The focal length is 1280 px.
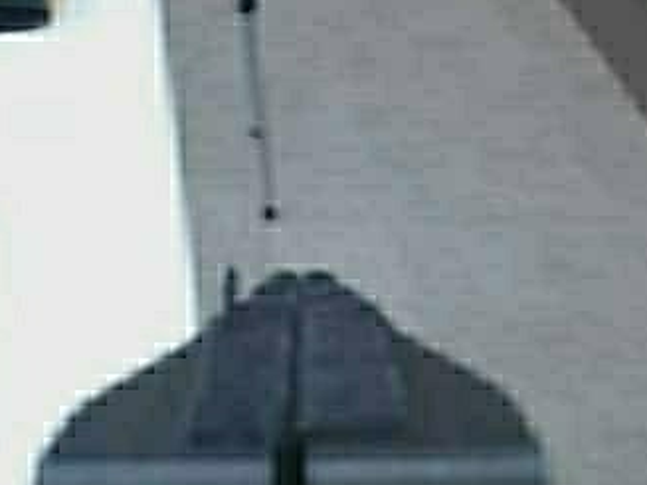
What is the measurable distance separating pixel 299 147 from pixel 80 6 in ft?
4.725

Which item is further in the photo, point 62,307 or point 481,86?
point 481,86

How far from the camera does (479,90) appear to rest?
106.88 inches

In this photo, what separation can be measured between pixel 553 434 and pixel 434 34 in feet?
4.202

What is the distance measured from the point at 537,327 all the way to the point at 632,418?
9.64 inches

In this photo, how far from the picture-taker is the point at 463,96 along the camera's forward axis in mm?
2695

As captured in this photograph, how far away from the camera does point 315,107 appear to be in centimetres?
265.5

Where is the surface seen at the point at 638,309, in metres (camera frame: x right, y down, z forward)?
(0.538, 0.116, 2.165)

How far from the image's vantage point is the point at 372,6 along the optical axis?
3163 millimetres

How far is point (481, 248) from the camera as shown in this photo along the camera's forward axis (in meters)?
2.249

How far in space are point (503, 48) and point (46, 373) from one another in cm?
231.0

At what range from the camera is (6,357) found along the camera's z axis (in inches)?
27.47

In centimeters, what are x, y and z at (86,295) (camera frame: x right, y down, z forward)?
(-14.1, 3.2, 76.0)

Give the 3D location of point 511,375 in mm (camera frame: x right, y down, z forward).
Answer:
(297, 210, 2007)

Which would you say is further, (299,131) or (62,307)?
(299,131)

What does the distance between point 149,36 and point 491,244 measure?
1311 millimetres

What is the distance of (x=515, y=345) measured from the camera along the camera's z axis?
206.4 centimetres

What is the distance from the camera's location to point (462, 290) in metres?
2.156

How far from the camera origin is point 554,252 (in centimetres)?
225.8

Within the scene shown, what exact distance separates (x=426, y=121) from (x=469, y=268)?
516mm
